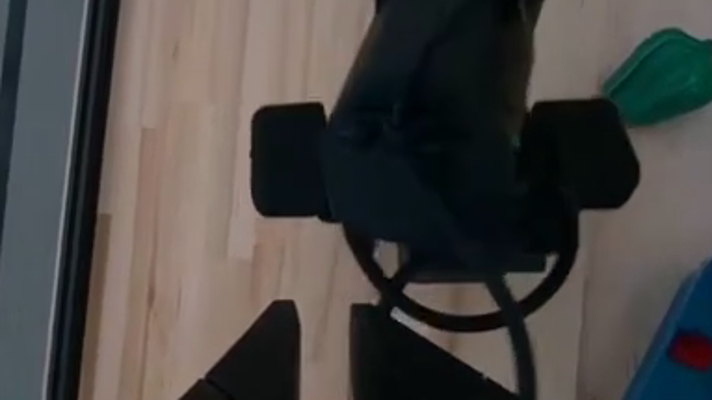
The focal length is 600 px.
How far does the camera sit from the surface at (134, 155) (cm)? 50.3 centimeters
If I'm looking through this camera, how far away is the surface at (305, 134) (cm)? 31.0 centimeters
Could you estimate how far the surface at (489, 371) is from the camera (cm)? 40.8 centimeters
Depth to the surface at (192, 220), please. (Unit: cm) 48.0 centimeters
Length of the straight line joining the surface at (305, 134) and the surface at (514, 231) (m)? 0.119 meters
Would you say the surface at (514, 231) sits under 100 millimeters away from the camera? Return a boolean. false
